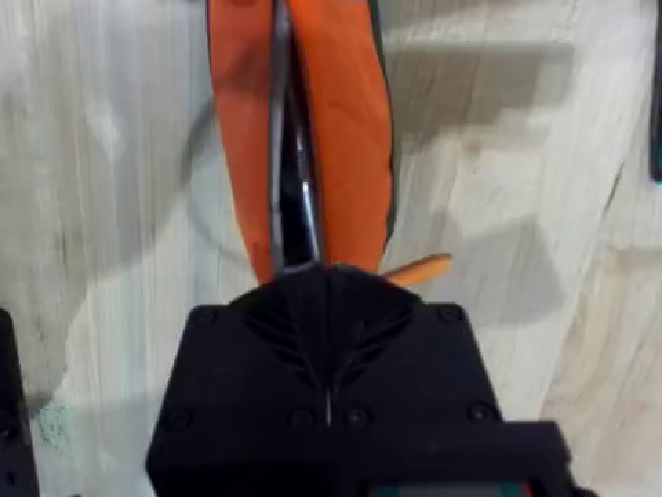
Q: depth from camera for the surface at (x=286, y=311)
[cm] Just the number.
A: 15.0
Q: Check whether the distance from the camera to the surface at (x=533, y=238) exceeds 23 centimeters.
A: Yes
Q: Please determine how far apart the bag located at (x=345, y=138) and the surface at (x=197, y=123) are. [cm] Just the number.
A: 12.0
Q: Work out how far the bag located at (x=345, y=138) is from the camera's viewpoint. [cm] Just the number.
A: 21.5
Q: Which of the surface at (x=589, y=449) and the dark slit located at (x=288, y=138) is the camera farther from?
A: surface at (x=589, y=449)
Q: Give me the depth of the surface at (x=197, y=123). [cm] Just the number.
A: 29.5
